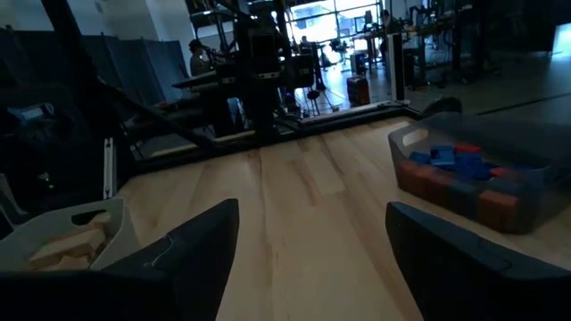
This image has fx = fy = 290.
how far away is pixel x=540, y=201 from the camera in this shot
Use cm. Return JSON.
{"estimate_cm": 29.7}

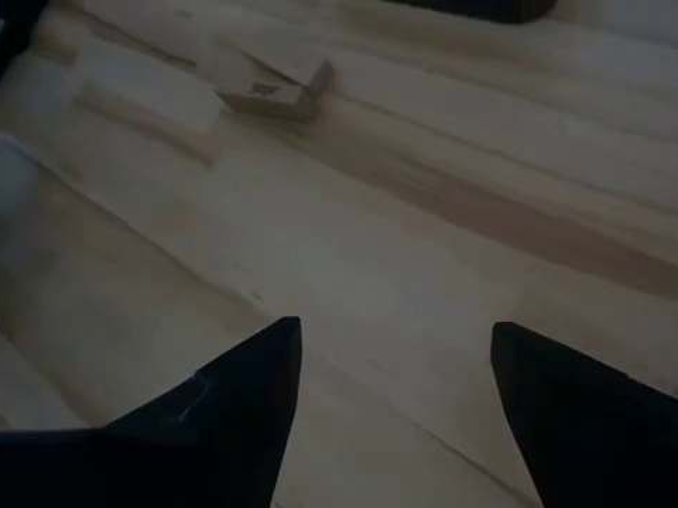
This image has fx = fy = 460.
how far away is pixel x=671, y=416 from the camera in this shot
Use cm. Return JSON.
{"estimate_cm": 5.9}

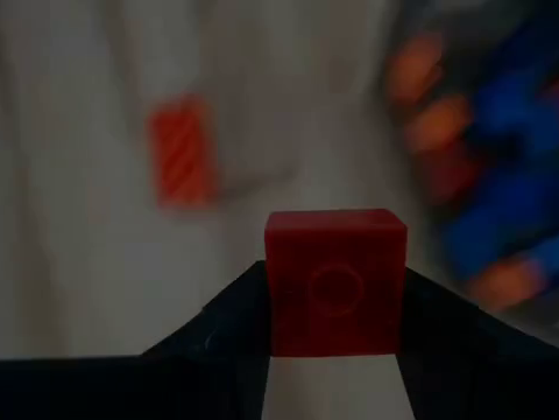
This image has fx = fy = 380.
how far away is pixel x=417, y=68 from the camera in this shot
Use cm. Return JSON.
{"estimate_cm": 22.7}

